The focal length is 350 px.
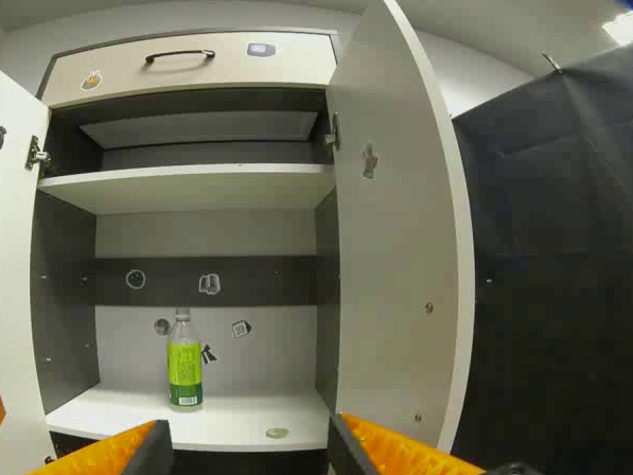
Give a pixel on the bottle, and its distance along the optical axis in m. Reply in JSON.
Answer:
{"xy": [185, 363], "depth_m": 0.517}

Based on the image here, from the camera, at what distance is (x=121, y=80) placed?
430 millimetres

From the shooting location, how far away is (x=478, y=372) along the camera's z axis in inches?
38.48

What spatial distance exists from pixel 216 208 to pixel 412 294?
50.7 centimetres

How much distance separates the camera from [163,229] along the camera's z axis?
0.67m

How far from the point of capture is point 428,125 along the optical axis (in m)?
0.23

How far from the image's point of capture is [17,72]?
3.465 feet

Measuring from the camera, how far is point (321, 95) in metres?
0.52

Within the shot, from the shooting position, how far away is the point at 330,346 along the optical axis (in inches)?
22.60

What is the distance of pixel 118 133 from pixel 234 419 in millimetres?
676

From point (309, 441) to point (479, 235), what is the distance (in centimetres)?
93.6

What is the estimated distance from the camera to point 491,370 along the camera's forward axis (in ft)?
3.10

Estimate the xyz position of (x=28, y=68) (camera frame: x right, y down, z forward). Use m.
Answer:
(-1.405, -1.102, 1.082)

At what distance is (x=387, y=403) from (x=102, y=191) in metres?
0.54

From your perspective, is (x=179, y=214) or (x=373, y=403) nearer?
(x=373, y=403)

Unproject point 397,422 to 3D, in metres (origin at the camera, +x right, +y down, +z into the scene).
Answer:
(0.081, 0.181, 0.256)

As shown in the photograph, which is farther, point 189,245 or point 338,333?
point 189,245

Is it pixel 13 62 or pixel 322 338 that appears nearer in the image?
pixel 322 338
